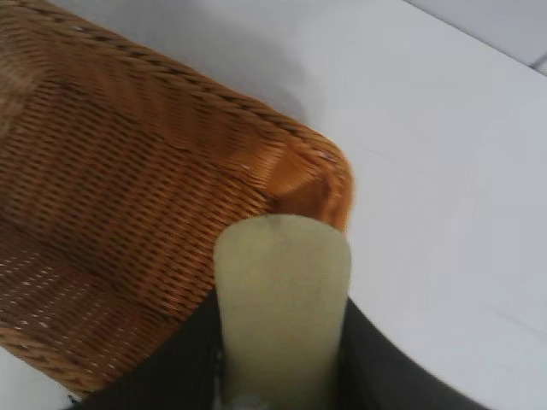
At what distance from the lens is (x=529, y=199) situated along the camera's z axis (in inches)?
12.41

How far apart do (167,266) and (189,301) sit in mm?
28

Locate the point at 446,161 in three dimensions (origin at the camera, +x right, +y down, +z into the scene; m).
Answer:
(0.123, -0.024, 0.319)

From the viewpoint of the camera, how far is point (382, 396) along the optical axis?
67 millimetres

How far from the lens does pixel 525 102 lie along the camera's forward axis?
1.057ft

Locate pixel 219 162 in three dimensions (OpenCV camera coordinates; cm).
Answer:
(-4.1, -2.3, 31.2)

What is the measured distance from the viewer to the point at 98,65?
26.4 cm

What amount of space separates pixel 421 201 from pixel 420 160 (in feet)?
0.098

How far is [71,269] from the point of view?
0.292 meters

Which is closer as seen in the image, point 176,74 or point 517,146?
point 176,74

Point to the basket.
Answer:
(129, 196)

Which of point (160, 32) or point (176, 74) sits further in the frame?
point (160, 32)

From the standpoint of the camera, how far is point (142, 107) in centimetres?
29.1

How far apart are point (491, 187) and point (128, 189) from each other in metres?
0.258

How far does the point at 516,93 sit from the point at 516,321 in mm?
163

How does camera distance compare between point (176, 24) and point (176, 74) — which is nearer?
point (176, 74)

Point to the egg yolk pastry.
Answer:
[283,298]

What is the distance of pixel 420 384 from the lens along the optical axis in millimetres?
71

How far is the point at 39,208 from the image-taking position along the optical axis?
0.995ft
